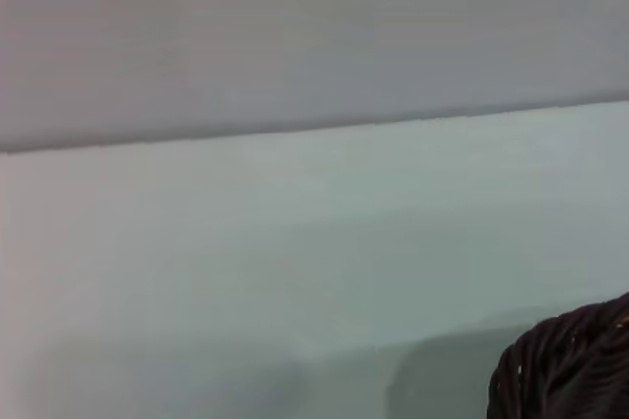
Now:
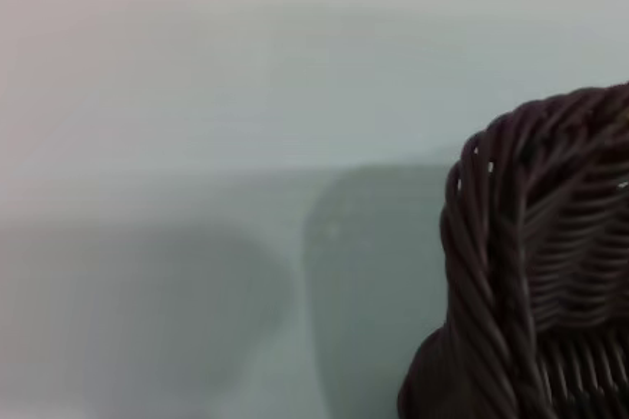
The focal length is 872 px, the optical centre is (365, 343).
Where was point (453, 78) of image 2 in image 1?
[499, 256]
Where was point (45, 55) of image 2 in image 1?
[185, 276]
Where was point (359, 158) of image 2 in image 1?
[428, 330]
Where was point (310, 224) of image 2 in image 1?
[394, 388]
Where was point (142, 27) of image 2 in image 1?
[255, 245]
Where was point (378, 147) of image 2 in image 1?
[443, 319]
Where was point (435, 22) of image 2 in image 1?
[482, 211]
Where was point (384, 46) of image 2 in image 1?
[442, 237]
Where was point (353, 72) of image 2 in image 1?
[419, 261]
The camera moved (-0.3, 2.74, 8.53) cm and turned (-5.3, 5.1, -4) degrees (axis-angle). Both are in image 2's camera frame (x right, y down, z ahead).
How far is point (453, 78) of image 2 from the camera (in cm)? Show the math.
In image 1: (499, 256)
Lens distortion: small
With the camera's turn undone = (499, 256) rotated by (5.3, -5.1, 4) degrees = (430, 182)
Shift in y = 182 - 78 = 104 px
Pixels from centre = 182 - 343 = -161 px
Depth = (focal length · move down - pixels from centre · move ahead) / shift = (872 · 2.74 - (-161) · 8.53) / 104 = (2389.28 - (-1373.33)) / 104 = 3762.61 / 104 = 36.2 cm
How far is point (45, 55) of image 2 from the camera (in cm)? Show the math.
In image 1: (185, 276)
Lens distortion: small
With the camera's turn undone = (185, 276) rotated by (5.3, -5.1, 4) degrees = (108, 176)
Shift in y = 176 - 55 = 121 px
Pixels from centre = 176 - 343 = -167 px
Depth = (focal length · move down - pixels from centre · move ahead) / shift = (872 · 2.74 - (-167) · 8.53) / 121 = (2389.28 - (-1424.51)) / 121 = 3813.79 / 121 = 31.5 cm
